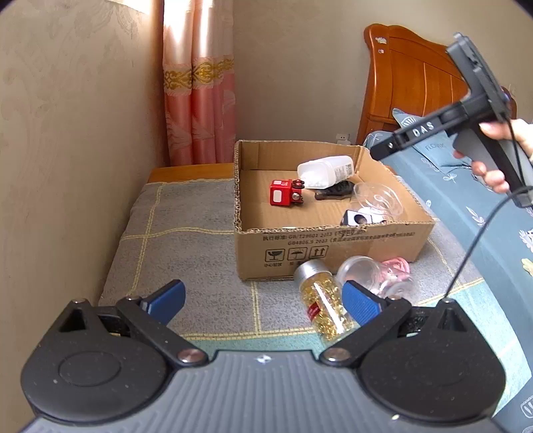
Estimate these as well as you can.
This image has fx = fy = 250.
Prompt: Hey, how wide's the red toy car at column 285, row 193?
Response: 4.5 cm

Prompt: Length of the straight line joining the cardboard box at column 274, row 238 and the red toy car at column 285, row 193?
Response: 12.5 cm

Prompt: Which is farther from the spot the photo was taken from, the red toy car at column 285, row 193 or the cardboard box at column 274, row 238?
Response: the red toy car

